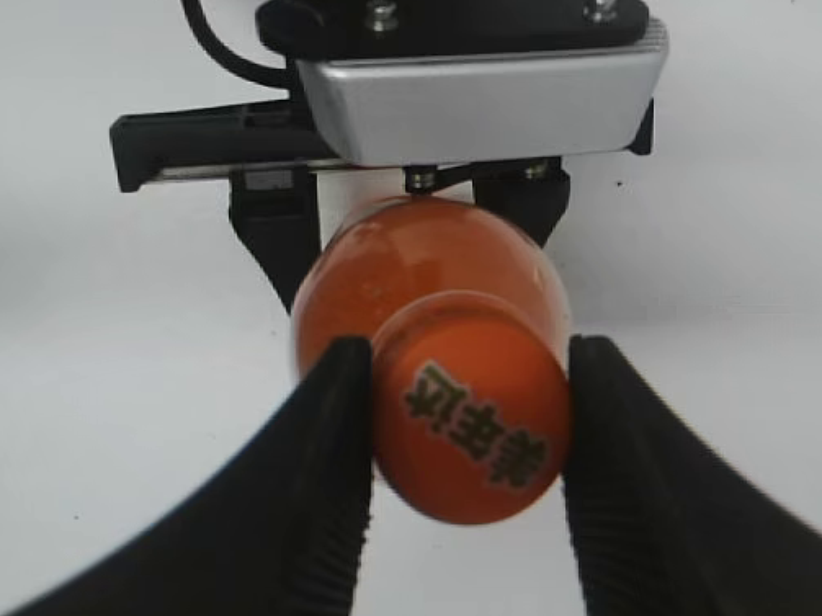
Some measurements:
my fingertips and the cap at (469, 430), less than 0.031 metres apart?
Yes

